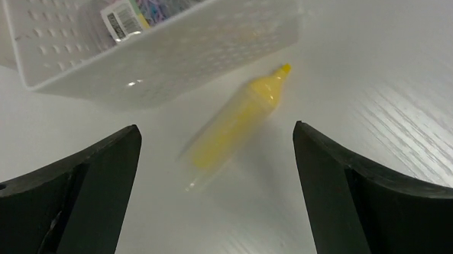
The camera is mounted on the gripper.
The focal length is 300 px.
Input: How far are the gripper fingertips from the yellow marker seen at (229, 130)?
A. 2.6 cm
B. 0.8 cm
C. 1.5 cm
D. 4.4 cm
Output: D. 4.4 cm
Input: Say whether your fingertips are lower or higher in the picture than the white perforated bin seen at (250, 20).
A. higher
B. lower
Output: B. lower
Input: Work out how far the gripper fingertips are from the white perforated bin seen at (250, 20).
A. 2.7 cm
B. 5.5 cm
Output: B. 5.5 cm
